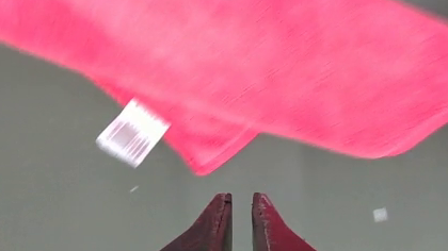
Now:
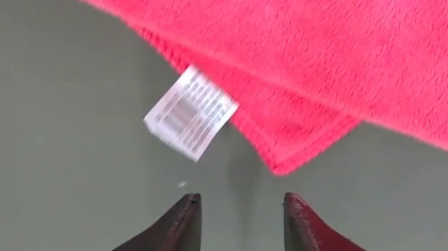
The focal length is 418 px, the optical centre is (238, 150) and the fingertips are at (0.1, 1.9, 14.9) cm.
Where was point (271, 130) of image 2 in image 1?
[193, 142]
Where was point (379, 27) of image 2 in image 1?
[259, 63]
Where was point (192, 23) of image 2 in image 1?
[129, 69]
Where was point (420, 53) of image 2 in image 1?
[291, 79]
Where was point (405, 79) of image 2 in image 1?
[284, 98]
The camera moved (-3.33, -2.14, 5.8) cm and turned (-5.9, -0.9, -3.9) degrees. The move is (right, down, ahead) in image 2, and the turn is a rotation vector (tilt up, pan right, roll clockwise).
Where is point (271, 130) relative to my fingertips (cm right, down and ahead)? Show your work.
In image 1: (193, 142)
Lens distortion: small
Corrected for the turn = (193, 142) rotated by (5.9, 0.9, 3.9) degrees = (201, 96)
Shift in x = 201 - 271 = -70 px
Pixels from centre = 201 - 238 = -37 px
Depth = (focal length * move right - pixels from centre * move ahead) / shift = (418 * (-3.33) - (-37) * 5.8) / (-70) = (-1391.94 - (-214.6)) / (-70) = -1177.34 / (-70) = 16.8 cm
Right of the camera = (x - centre x) * depth / focal length = (271 - 238) * 16.8 / 418 = 1.3 cm
Down from the camera = (y - centre y) * depth / focal length = (130 - 150) * 16.8 / 418 = -0.8 cm
From the fingertips = (right, down, depth) - fingertips = (1.3, -0.8, 16.8) - (0.1, 1.9, 14.9) = (1.2, -2.7, 1.9) cm
Would the fingertips close on that exact spot? no
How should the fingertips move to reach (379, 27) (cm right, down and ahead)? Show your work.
In image 1: (259, 63)
Lens distortion: small
Corrected for the turn = (259, 63) rotated by (5.9, 0.9, 3.9) degrees = (274, 19)
Shift in x = 274 - 379 = -105 px
Pixels from centre = 274 - 238 = 36 px
Depth = (focal length * move right - pixels from centre * move ahead) / shift = (418 * (-3.33) - 36 * 5.8) / (-105) = (-1391.94 - 208.8) / (-105) = -1600.74 / (-105) = 15.2 cm
Right of the camera = (x - centre x) * depth / focal length = (379 - 238) * 15.2 / 418 = 5.1 cm
Down from the camera = (y - centre y) * depth / focal length = (27 - 150) * 15.2 / 418 = -4.5 cm
From the fingertips = (right, down, depth) - fingertips = (5.1, -4.5, 15.2) - (0.1, 1.9, 14.9) = (5.0, -6.4, 0.3) cm
Would the fingertips close on that exact spot? no
